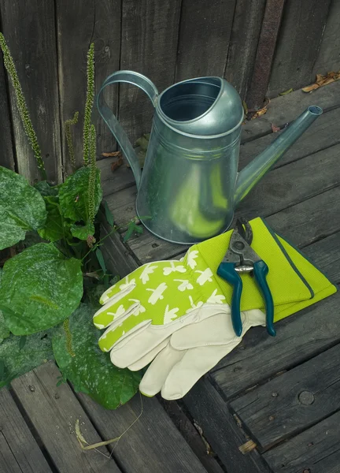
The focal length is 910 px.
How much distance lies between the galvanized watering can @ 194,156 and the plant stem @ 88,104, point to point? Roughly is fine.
0.2 metres.
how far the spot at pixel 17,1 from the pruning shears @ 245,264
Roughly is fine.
0.5 metres.
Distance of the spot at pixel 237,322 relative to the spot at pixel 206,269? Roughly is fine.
0.1 metres.
